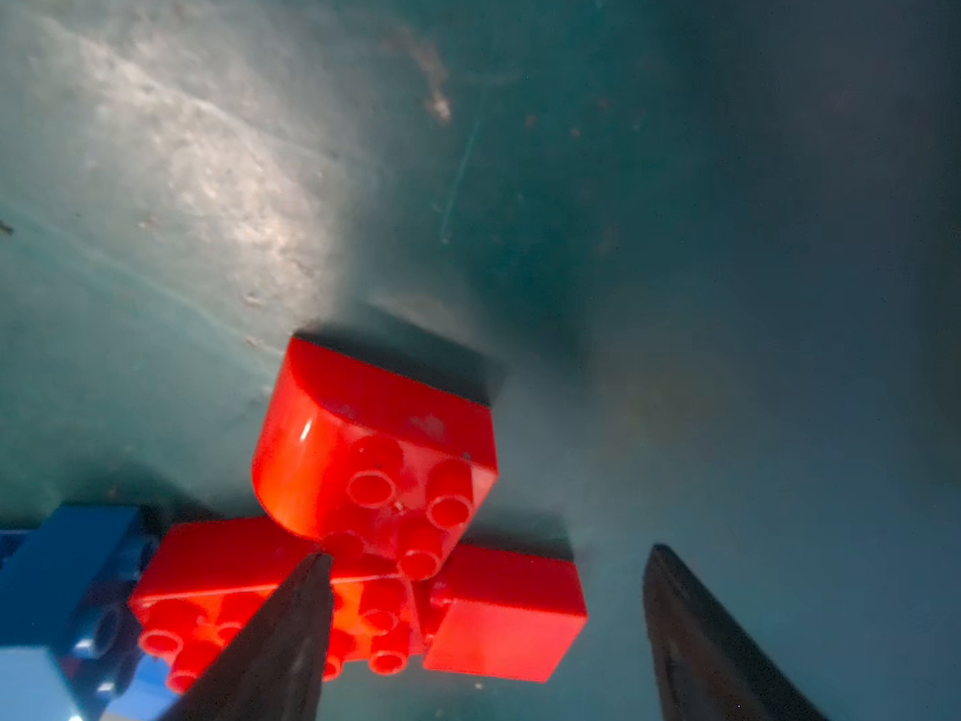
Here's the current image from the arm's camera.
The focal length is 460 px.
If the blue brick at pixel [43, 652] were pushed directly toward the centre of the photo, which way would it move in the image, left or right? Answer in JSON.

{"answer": "right"}

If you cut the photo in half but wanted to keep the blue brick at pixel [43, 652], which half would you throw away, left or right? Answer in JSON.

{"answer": "right"}

